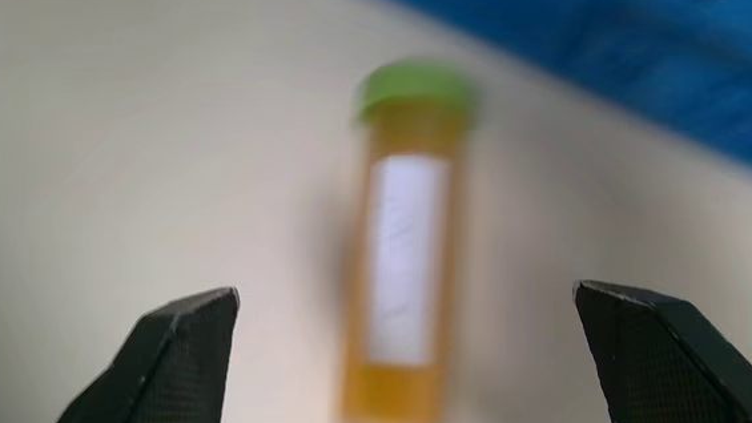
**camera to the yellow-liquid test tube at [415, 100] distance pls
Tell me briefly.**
From the viewpoint of this photo, the yellow-liquid test tube at [415, 100] is 14.3cm away.

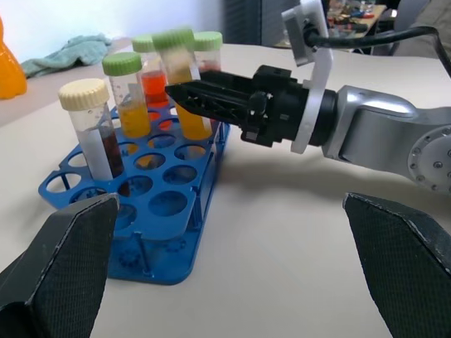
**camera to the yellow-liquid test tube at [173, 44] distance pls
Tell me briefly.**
From the viewpoint of this photo, the yellow-liquid test tube at [173, 44] is 25.9cm away.

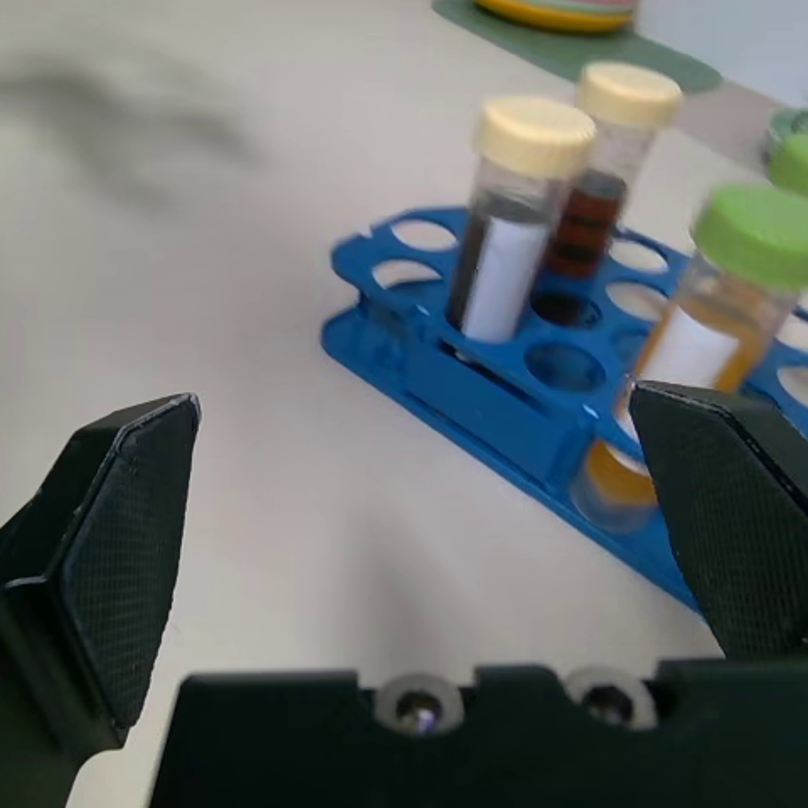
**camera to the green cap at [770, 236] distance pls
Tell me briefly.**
From the viewpoint of this photo, the green cap at [770, 236] is 15.6cm away.

